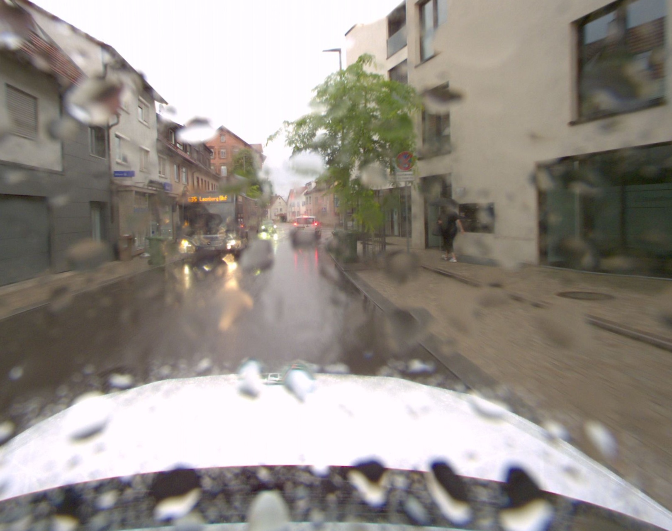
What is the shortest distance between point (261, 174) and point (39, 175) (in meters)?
52.4

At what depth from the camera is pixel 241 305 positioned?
727 cm

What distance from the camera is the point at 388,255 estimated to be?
15.2 m

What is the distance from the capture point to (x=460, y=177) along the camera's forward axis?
13.9 metres

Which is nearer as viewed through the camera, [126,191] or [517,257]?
[517,257]

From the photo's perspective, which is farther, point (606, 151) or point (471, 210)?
point (471, 210)

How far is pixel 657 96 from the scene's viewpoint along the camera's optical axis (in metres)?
9.03

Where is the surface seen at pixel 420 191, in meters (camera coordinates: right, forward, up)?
(3.12, 16.12, 2.88)

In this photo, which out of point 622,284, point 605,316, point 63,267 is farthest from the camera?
point 63,267

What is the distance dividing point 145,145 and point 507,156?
684 inches

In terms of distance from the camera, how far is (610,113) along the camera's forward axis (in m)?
9.47

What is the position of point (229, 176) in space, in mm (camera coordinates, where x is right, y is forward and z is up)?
(-18616, 65872, 14932)

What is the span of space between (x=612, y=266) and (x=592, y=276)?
1252 mm

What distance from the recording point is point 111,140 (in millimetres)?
15207

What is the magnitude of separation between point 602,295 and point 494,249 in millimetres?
5760

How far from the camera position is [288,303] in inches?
295

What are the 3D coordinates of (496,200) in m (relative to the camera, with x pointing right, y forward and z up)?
(4.61, 12.69, 1.96)

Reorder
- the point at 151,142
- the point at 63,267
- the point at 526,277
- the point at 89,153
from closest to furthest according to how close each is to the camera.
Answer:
the point at 526,277 → the point at 63,267 → the point at 89,153 → the point at 151,142

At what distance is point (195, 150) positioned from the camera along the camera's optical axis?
118 ft

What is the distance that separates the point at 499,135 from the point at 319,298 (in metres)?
7.88

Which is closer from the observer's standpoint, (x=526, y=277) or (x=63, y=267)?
(x=526, y=277)

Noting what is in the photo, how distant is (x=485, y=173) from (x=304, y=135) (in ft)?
18.5

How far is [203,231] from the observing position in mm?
16612
